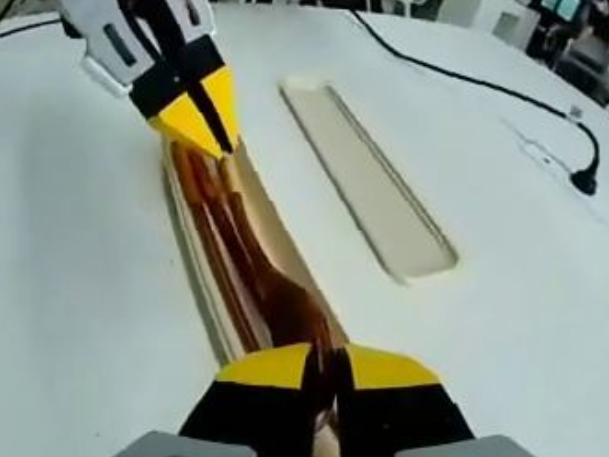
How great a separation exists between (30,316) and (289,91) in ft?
0.984

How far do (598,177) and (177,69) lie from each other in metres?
0.512

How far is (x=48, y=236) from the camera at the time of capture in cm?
18.8

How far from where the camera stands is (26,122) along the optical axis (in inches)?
9.57

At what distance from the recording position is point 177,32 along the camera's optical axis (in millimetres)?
187

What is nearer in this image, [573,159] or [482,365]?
[482,365]

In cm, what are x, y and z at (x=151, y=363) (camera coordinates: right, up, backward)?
(-6.9, -6.3, -16.1)

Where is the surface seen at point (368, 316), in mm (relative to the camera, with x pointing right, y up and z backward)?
(34, -48, -206)

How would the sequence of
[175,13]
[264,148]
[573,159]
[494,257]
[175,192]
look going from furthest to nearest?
1. [573,159]
2. [264,148]
3. [494,257]
4. [175,192]
5. [175,13]

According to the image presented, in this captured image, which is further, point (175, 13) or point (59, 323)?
point (175, 13)

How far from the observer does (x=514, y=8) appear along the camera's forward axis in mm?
2757

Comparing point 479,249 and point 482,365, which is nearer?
point 482,365

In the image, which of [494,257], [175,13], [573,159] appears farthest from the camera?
[573,159]

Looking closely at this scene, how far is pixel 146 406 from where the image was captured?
146 millimetres

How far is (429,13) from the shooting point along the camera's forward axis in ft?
9.365

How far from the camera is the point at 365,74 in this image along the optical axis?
43.7cm

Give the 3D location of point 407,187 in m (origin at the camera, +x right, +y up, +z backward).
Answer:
(0.079, 0.031, -0.291)

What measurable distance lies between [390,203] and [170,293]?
167 millimetres

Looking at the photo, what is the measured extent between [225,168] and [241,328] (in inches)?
4.12

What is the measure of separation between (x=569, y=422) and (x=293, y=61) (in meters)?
0.433

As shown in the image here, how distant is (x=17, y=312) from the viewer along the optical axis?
153 mm

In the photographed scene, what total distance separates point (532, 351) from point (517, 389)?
0.033 metres

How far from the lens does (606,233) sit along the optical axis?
1.040 ft
